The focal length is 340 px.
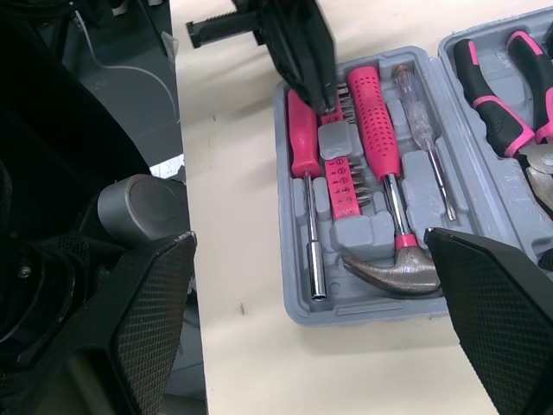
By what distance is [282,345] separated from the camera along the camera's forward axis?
0.208 meters

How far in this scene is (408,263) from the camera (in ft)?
0.607

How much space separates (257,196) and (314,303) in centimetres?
9.7

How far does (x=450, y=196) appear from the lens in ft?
0.649

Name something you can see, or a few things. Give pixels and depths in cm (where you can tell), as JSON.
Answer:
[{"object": "clear-handled screwdriver", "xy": [419, 121]}, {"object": "pink-handled screwdriver", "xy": [302, 139], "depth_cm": 23.5}, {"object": "pink bit holder", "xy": [343, 185], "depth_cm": 21.8}, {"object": "pink-handled hammer", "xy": [380, 121], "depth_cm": 22.9}]

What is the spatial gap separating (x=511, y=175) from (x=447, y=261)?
0.441 ft

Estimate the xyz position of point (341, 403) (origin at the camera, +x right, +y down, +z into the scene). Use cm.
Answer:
(3.6, 10.9, 18.6)

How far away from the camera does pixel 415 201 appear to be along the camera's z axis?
0.656ft

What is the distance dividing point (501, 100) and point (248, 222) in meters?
0.185

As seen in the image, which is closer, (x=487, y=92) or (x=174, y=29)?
(x=487, y=92)

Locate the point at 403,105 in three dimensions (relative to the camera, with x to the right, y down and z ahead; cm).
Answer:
(9.0, -7.2, 23.9)

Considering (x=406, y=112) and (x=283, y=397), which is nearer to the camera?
(x=283, y=397)

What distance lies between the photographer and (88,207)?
1.168 feet

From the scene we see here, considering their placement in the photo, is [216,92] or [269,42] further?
[216,92]

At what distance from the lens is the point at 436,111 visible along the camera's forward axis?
22.1 centimetres

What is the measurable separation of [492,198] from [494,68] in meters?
0.113

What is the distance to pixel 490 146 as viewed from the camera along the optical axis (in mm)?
201

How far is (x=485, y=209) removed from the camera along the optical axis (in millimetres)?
183
